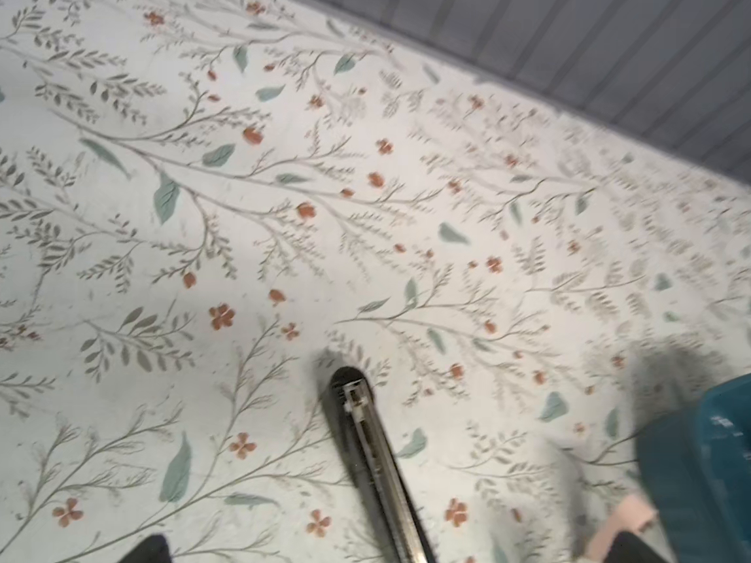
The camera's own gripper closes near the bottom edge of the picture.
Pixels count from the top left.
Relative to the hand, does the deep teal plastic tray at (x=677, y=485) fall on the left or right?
right
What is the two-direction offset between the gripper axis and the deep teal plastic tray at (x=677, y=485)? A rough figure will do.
right 22cm, down 17cm
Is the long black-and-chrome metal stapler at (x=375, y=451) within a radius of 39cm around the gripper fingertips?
yep
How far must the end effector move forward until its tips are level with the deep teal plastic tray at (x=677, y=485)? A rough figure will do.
17cm
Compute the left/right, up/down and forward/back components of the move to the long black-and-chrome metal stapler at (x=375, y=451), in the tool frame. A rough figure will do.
left 1cm, down 10cm, forward 14cm
